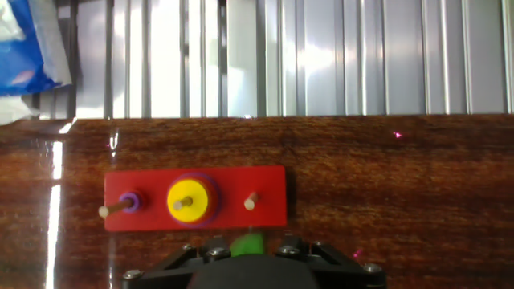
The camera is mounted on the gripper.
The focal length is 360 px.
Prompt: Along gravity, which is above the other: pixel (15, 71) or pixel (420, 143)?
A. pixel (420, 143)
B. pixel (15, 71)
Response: B

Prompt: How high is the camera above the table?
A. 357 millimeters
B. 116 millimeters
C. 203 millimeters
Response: A

